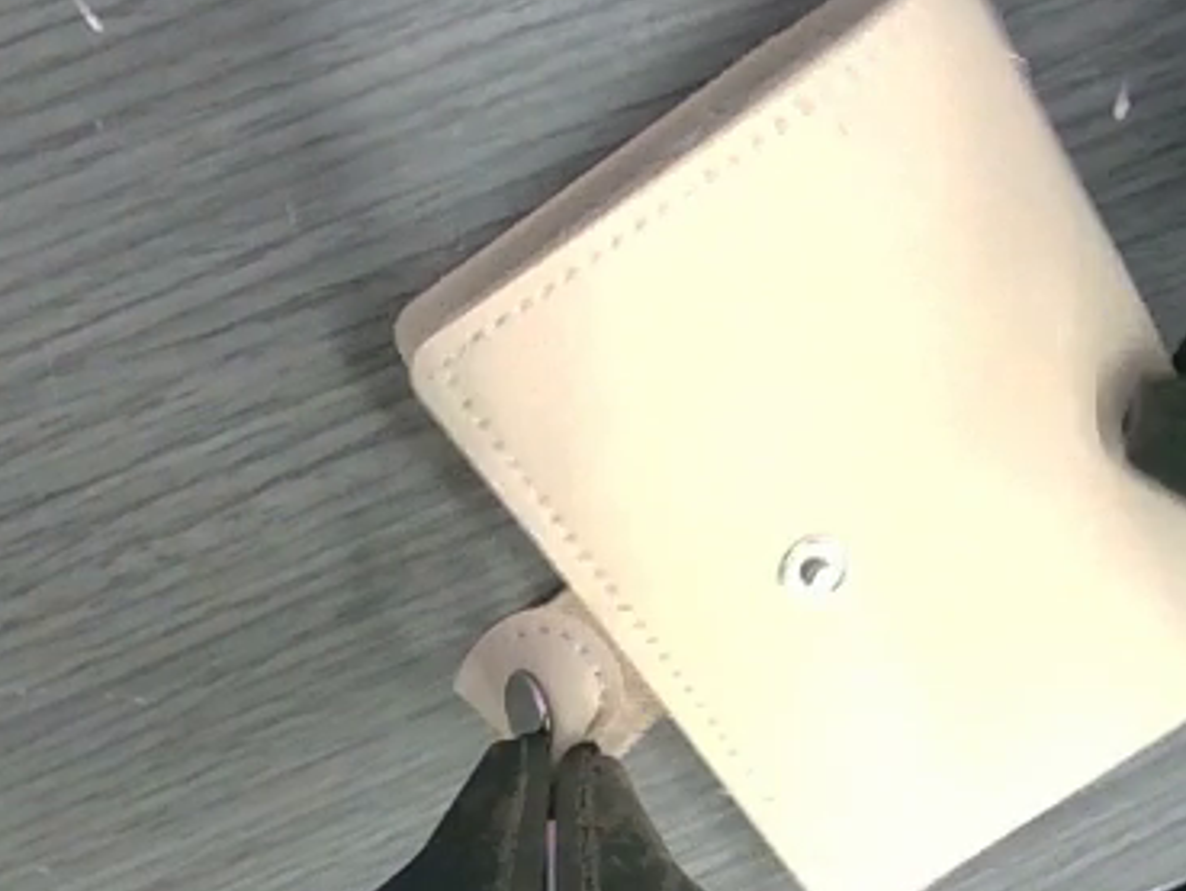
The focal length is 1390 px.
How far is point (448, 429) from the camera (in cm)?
15.6
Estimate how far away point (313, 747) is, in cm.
18.1
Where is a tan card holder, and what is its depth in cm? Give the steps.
Position in the image: (782, 368)
Opposite edges: (606, 628), (1127, 280)
Apparent size = sqrt((1127 - 606)^2 + (628 - 280)^2) = 627 px
Real size: about 7.5 cm
Distance from the camera = focal length * real size / apparent size = 1390 * 7.5 / 627 = 16.6 cm
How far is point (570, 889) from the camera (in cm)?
10.4
